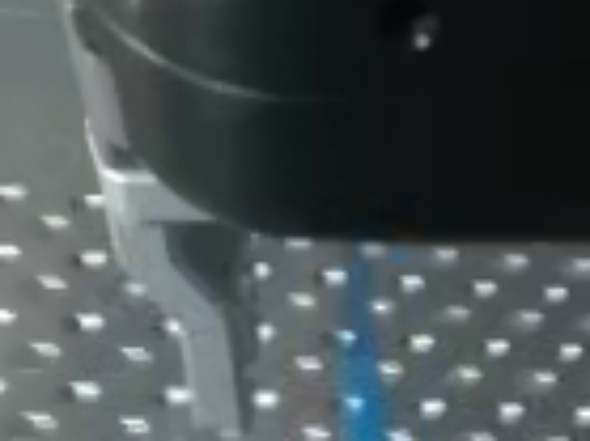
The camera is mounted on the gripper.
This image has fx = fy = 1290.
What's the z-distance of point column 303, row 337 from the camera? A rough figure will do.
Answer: 308 mm from the camera.
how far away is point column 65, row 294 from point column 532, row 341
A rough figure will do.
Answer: Looks like 115 mm.
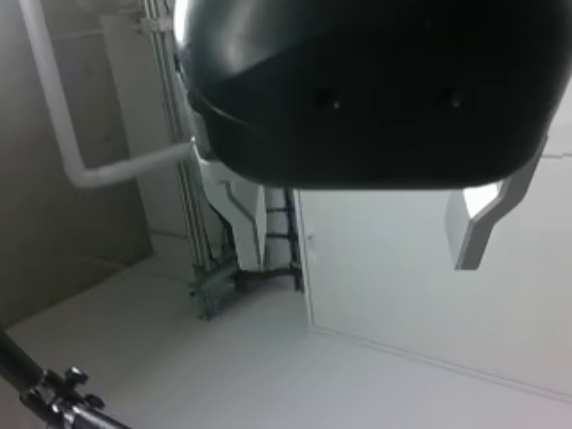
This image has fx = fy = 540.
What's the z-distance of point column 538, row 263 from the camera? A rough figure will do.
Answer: 1333 mm from the camera.
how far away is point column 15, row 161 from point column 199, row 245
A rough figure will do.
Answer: Looks like 826 mm.
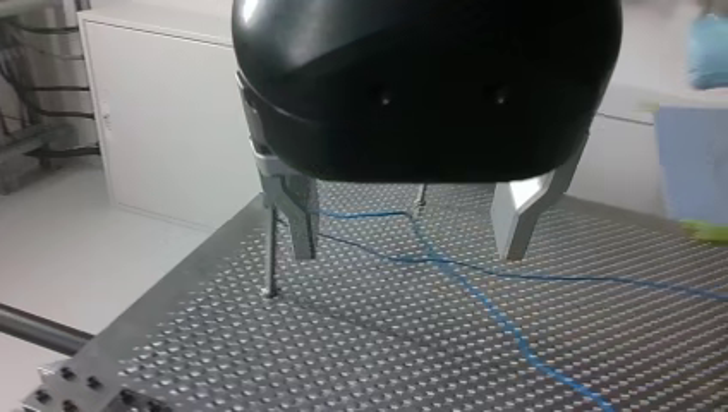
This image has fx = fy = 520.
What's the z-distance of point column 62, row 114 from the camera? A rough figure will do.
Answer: 2099 mm from the camera.
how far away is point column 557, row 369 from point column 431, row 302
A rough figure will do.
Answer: Looks like 164 mm.
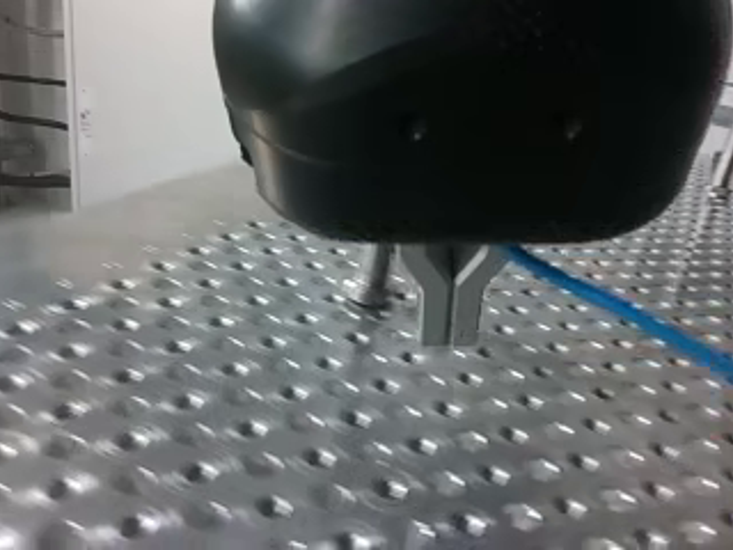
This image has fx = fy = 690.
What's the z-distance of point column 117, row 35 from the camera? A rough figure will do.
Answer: 1435 mm from the camera.
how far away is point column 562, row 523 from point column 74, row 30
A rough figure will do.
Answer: Looks like 1571 mm.
